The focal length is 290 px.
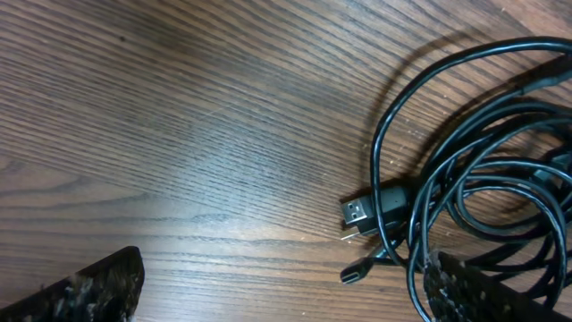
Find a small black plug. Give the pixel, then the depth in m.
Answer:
[356, 274], 0.193 m

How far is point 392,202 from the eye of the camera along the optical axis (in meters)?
0.165

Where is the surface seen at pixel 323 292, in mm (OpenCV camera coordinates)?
(27, 98, 219)

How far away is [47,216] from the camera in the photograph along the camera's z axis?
16.4 centimetres

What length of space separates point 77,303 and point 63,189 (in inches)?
4.61

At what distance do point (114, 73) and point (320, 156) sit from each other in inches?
4.20

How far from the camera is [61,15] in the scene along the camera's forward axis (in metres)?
0.116

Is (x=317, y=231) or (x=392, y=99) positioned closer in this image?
(x=392, y=99)

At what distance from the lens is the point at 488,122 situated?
14.9 cm

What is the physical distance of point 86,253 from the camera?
0.181 metres

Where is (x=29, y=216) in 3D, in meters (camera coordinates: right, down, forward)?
(-0.147, 0.031, 0.163)

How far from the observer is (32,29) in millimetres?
118

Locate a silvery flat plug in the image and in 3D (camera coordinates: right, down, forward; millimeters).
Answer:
(357, 213), at (42, 30, 171)

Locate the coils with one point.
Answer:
[474, 170]

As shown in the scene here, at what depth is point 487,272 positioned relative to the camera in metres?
0.215

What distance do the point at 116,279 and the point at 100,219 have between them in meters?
0.107

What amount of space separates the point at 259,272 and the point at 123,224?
9.3 centimetres

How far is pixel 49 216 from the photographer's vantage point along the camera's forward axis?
0.539 ft

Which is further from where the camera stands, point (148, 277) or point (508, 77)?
point (148, 277)
